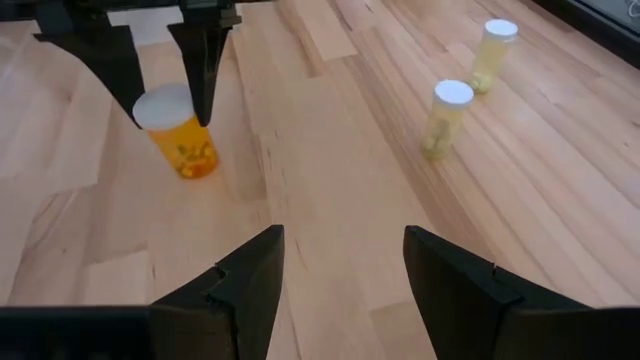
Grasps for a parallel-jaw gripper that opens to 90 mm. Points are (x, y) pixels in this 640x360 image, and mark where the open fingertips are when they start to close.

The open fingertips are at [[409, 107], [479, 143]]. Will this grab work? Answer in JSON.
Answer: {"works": true}

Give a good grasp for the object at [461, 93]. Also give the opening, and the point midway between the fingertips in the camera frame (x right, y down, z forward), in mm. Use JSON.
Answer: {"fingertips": [[412, 115], [475, 131]], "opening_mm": 48, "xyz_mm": [97, -46, 250]}

